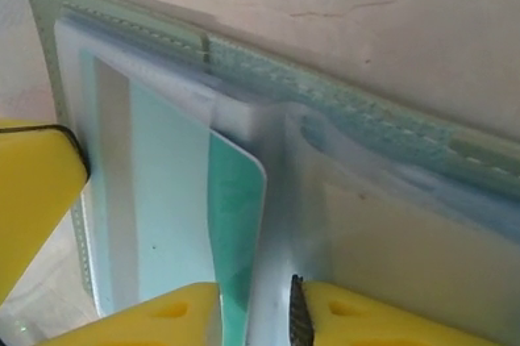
Is the teal credit card at <179, 184> still farther away than 2 inches along the line the tool tip is pointing?
(A) No (B) Yes

A

Is the pointing axis of your fingers within 1.2 inches of the teal credit card at <179, 184>?
(A) Yes (B) No

A

